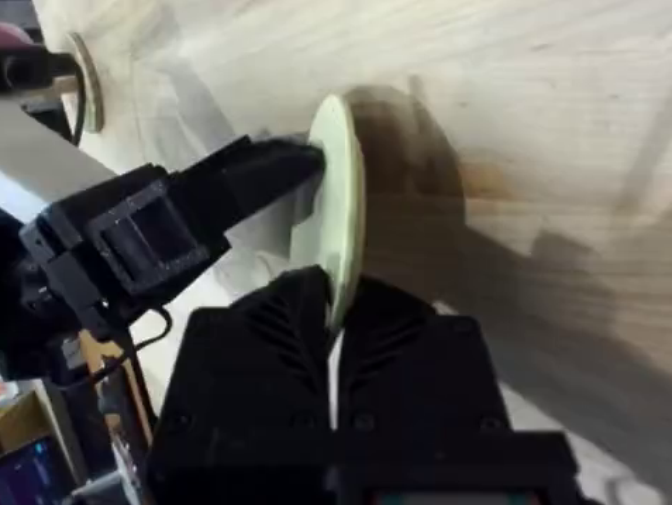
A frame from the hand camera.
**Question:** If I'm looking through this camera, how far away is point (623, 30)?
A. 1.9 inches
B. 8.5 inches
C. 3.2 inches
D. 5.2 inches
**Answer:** D

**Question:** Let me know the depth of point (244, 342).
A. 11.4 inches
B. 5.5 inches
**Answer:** B

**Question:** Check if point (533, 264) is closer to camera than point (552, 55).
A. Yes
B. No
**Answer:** B

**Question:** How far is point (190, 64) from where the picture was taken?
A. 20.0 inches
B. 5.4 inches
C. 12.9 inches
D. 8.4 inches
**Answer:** C

